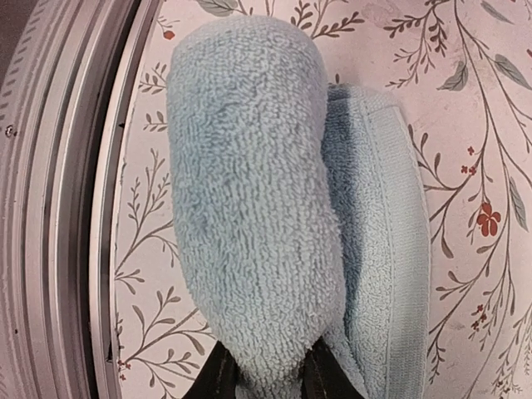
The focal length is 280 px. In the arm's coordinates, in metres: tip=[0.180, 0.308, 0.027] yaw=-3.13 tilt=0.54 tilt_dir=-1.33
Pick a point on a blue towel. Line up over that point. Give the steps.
Blue towel: pixel (264, 248)
Spot straight below the gripper: (277, 320)
Offset right in the picture ~ 0.002 m
Offset up in the picture ~ 0.037 m
Picture right, in the arm's axes = (cos(yaw), sin(yaw)) = (cos(-3.13), sin(-3.13)) = (-1.000, -0.012)
Picture up, in the arm's axes = (-sin(yaw), cos(yaw)) = (0.012, -1.000)
Move = offset right * picture right + offset up * picture up = 0.002 * (-1.000, -0.012) + 0.037 * (0.012, -1.000) = (-0.002, -0.037) m
New position = tip + move = (0.180, 0.308) + (-0.002, -0.037) = (0.178, 0.271) m
Length of the move = sqrt((-0.002)**2 + (-0.037)**2) = 0.037 m
Lined up to begin with (within 0.02 m)? 0.037 >= 0.02, so no
